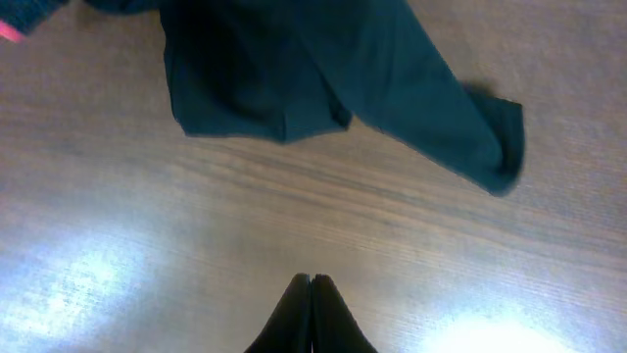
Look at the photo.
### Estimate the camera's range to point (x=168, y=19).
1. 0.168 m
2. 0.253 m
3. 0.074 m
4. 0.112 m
2

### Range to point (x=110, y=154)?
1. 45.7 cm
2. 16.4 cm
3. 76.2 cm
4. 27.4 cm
4

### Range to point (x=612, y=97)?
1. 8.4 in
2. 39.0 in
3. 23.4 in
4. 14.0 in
1

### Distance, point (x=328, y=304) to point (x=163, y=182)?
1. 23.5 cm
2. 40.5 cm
1

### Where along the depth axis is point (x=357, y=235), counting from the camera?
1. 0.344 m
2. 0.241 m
2

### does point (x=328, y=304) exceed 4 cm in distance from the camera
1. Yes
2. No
1

